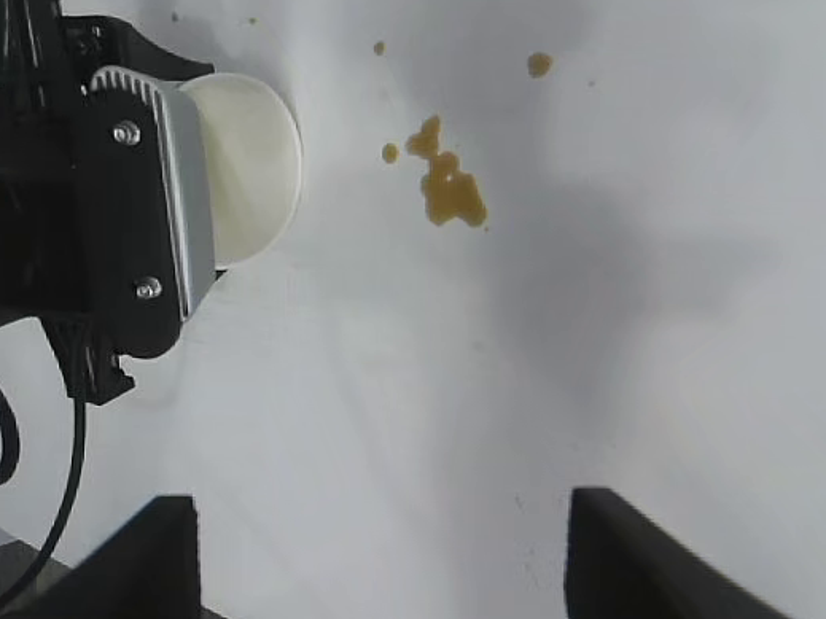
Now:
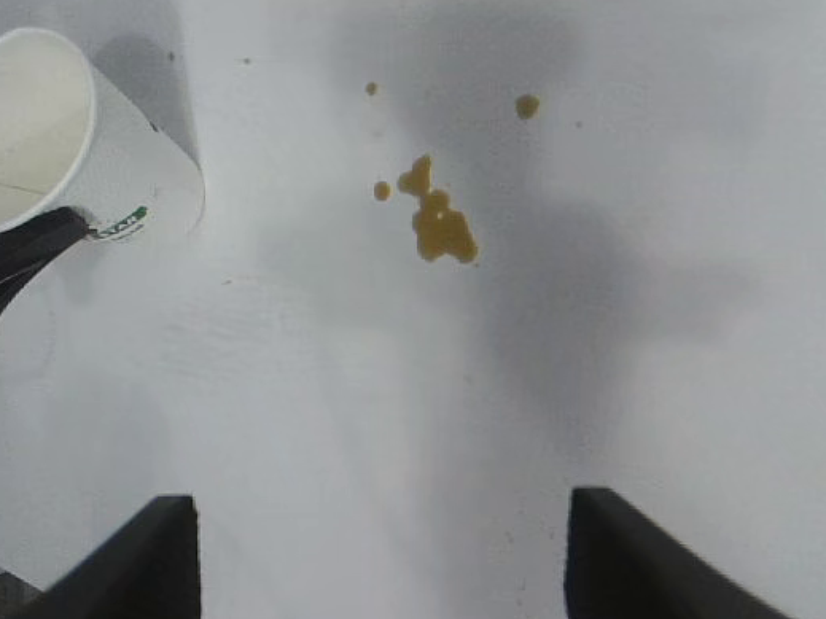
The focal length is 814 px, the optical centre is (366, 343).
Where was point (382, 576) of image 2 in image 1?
[391, 543]
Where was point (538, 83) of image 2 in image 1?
[550, 42]
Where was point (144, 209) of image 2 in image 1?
moved
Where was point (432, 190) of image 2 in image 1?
[441, 152]
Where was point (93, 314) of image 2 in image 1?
hidden
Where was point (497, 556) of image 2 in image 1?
[505, 522]
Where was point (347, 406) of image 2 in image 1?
[356, 373]
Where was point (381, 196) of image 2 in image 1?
[389, 159]
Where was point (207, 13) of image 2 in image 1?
out of view
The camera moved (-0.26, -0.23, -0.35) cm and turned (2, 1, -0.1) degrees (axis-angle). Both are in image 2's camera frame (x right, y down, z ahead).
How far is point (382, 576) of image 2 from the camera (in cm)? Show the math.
Same point in image 1: (391, 543)
Lens distortion: small
Corrected for the turn = (391, 543) rotated by (-2, -1, 0.1) degrees = (377, 573)
Disparity in x = 377 - 382 = -5 px, too small to triangulate
Depth ≈ 37.2 cm
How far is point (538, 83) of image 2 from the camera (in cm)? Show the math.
Same point in image 1: (550, 42)
Lens distortion: small
Corrected for the turn = (550, 42) rotated by (-2, -1, 0.1) degrees = (533, 75)
Disparity in y = 75 - 83 = -8 px, too small to triangulate
Depth ≈ 32.2 cm
